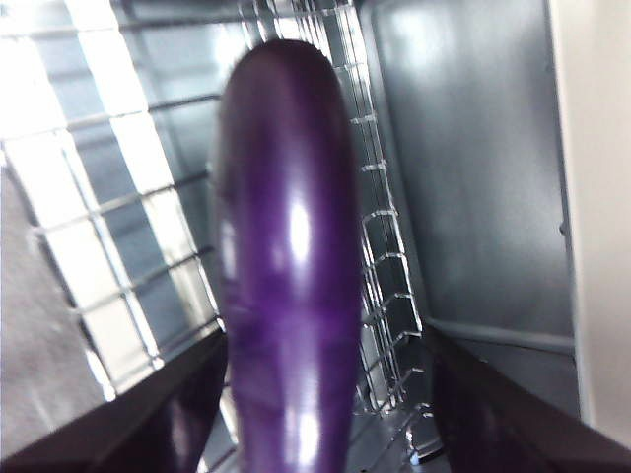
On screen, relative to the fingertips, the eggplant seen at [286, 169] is higher.
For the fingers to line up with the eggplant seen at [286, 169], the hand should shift 10 millimetres left.
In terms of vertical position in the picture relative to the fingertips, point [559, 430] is further down.
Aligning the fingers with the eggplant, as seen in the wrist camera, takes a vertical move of 49 millimetres up.
